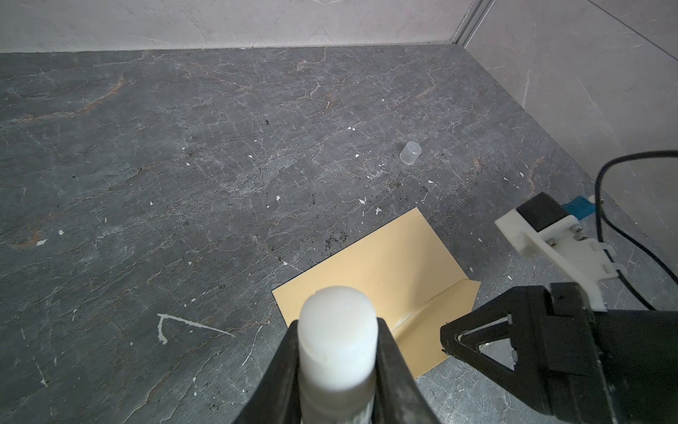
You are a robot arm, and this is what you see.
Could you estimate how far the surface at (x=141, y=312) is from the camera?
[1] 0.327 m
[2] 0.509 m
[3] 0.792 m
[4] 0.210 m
[4] 0.210 m

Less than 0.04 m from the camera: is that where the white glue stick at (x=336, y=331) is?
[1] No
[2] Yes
[1] No

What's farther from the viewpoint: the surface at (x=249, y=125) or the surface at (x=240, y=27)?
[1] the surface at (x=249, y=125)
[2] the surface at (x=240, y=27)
[2] the surface at (x=240, y=27)

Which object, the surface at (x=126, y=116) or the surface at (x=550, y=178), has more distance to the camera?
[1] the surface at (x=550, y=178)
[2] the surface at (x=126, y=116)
[1] the surface at (x=550, y=178)

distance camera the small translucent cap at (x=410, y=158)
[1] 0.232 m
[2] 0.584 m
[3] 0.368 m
[3] 0.368 m

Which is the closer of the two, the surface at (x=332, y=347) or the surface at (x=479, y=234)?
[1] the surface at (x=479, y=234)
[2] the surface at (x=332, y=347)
[2] the surface at (x=332, y=347)

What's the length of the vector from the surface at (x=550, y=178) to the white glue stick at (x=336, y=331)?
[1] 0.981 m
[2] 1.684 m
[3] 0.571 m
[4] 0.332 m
[3] 0.571 m

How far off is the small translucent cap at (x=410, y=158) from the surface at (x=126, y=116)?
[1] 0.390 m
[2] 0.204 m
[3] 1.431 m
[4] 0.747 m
[1] 0.390 m

